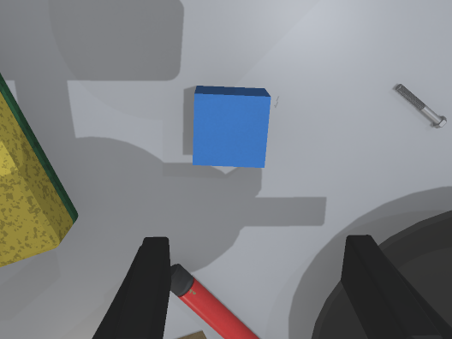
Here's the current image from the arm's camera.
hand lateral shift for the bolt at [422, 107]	72mm right
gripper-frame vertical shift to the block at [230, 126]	17mm up
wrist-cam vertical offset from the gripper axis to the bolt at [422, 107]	20mm up
